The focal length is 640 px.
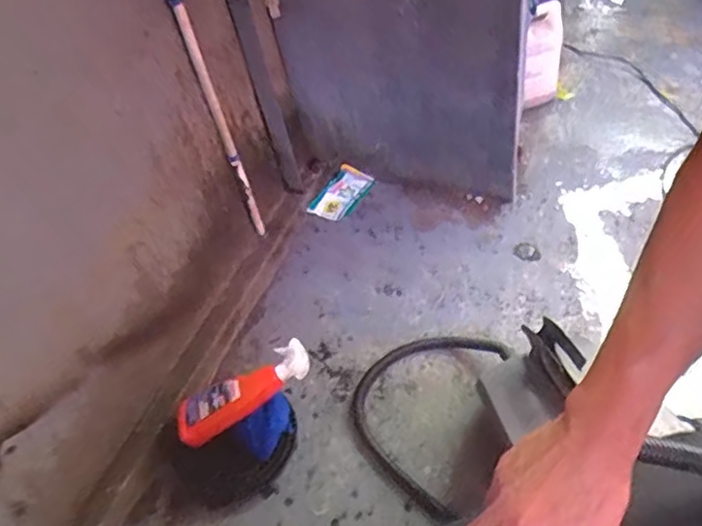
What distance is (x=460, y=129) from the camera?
5.080 ft

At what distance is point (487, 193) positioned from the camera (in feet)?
5.499

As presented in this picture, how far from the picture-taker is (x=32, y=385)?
1083 millimetres

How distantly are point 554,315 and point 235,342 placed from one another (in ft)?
2.472

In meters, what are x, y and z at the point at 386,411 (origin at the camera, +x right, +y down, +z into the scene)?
(0.076, 0.313, 1.343)

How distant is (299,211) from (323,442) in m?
0.633

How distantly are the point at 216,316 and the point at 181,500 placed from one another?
40.6 cm

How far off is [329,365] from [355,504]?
32.2cm

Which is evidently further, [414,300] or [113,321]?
[414,300]

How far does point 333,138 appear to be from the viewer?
1.696 m

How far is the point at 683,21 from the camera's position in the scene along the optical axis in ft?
6.501

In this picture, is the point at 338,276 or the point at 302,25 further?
the point at 338,276

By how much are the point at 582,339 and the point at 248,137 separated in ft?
2.869

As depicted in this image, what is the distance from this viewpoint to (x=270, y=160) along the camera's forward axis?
61.82 inches

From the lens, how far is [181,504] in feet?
4.315

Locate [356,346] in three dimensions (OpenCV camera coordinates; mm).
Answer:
(14, 192, 1462)

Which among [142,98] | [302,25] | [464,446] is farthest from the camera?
[302,25]

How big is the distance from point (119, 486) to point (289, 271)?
0.623m

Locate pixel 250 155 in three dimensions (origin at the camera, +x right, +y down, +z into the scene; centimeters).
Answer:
(-23.5, -25.1, 150.4)

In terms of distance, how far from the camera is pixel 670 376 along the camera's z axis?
448mm

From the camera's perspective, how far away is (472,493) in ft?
3.848

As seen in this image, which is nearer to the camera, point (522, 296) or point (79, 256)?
point (79, 256)

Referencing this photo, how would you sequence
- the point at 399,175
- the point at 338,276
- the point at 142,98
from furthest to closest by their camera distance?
the point at 399,175, the point at 338,276, the point at 142,98
